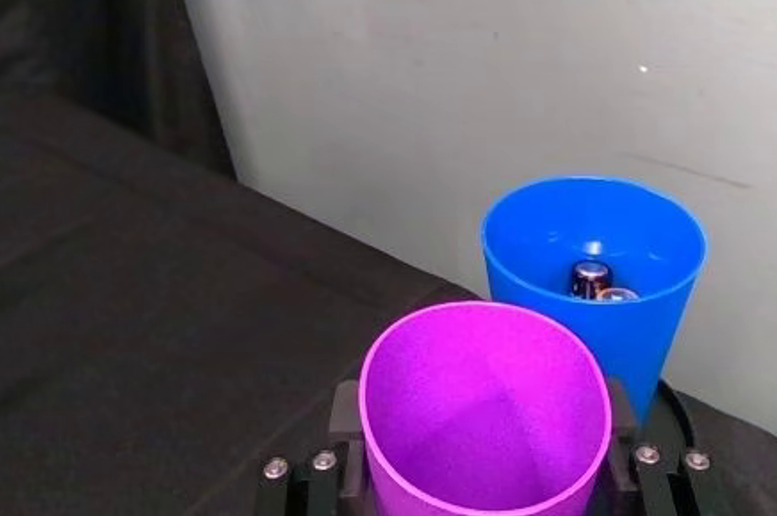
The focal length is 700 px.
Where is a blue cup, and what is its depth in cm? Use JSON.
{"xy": [558, 223], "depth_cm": 23.2}
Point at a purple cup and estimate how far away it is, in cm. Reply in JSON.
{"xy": [483, 397], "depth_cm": 14.7}
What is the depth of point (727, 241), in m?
0.650
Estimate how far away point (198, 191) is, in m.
0.565
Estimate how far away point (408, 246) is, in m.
0.967
